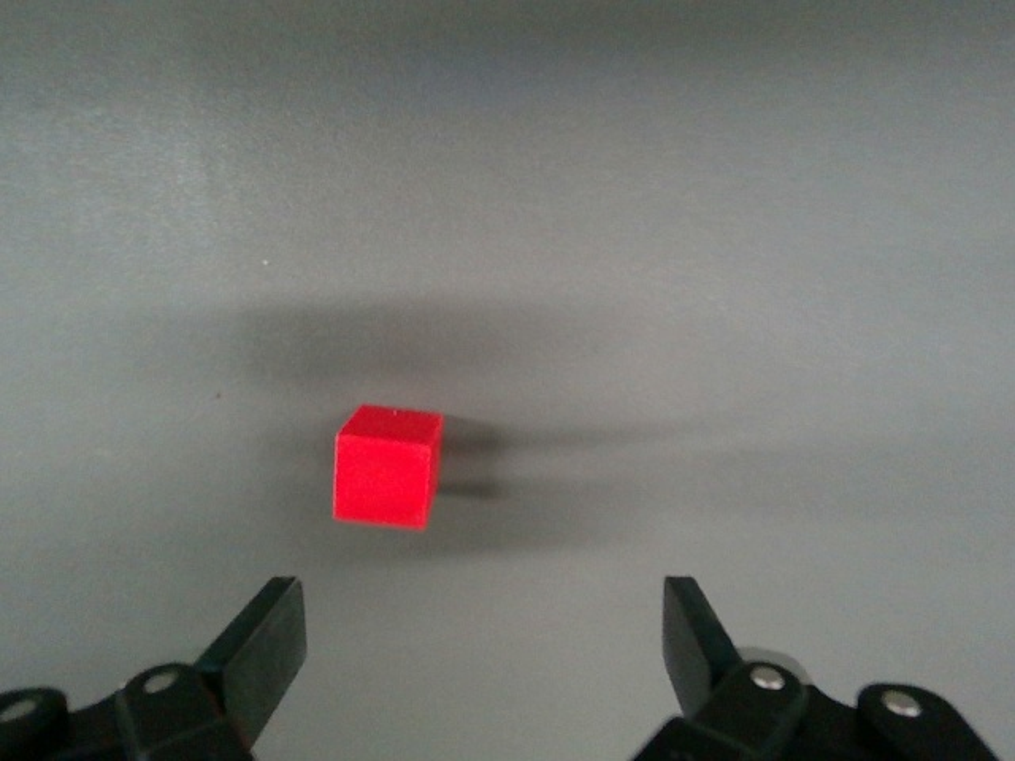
> Ignore everything else; how wide is the red cube? A rough figure will do.
36 millimetres
> The red cube — depth? A rough figure will do.
221 millimetres
